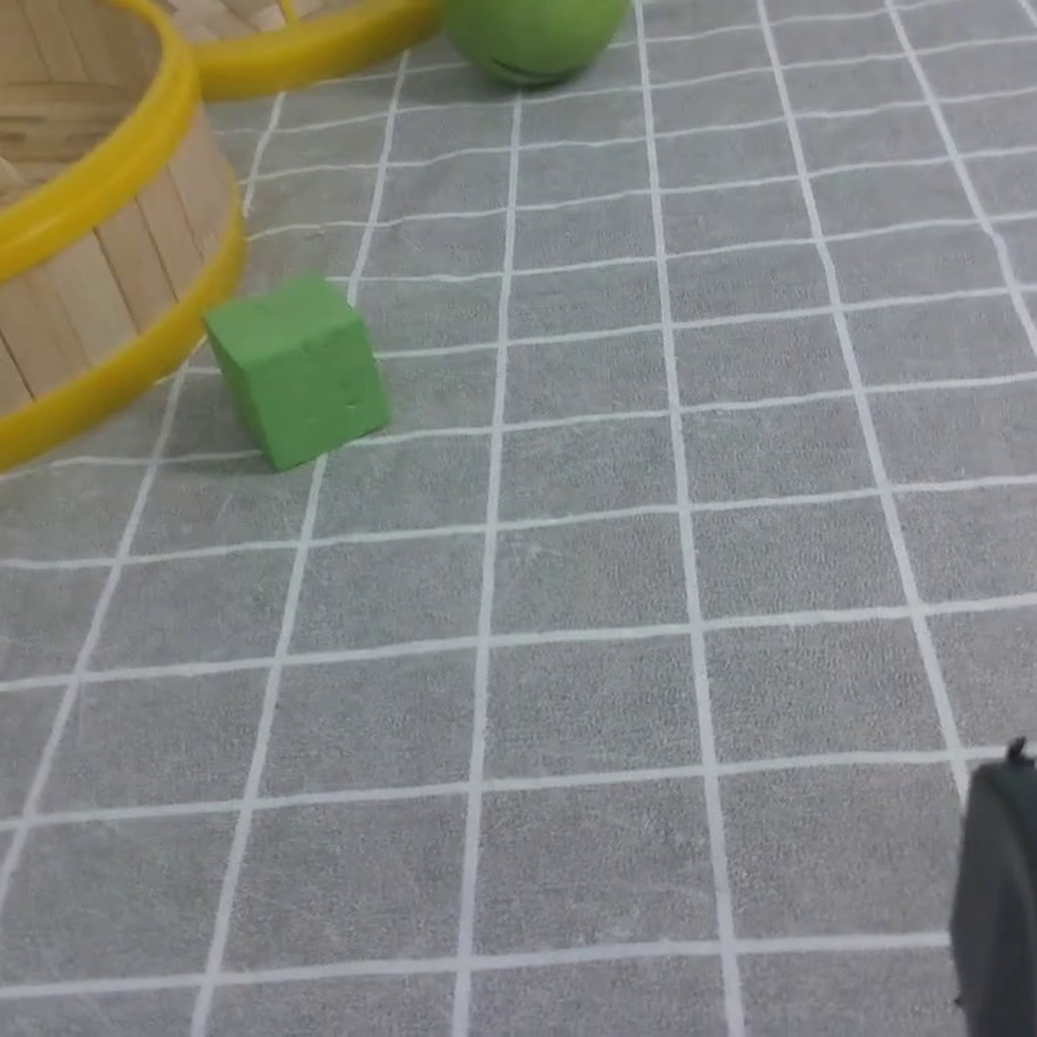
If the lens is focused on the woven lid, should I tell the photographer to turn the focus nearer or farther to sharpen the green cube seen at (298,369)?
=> Nearer
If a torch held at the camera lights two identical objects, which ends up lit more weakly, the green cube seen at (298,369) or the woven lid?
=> The woven lid
